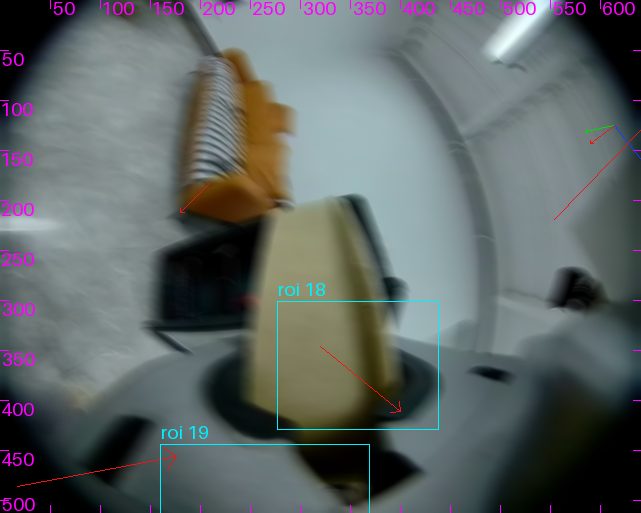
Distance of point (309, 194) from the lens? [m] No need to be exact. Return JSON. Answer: {"estimate_m": 1.3}
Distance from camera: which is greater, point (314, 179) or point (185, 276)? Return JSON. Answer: {"estimate": "point (314, 179)"}
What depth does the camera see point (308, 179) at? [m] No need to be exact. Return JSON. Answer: {"estimate_m": 1.3}
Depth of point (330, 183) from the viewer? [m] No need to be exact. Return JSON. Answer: {"estimate_m": 1.3}
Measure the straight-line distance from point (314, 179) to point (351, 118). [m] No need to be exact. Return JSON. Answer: {"estimate_m": 0.8}
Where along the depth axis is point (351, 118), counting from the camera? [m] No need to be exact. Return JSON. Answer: {"estimate_m": 1.2}
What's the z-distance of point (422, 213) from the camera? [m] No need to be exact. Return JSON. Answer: {"estimate_m": 1.3}
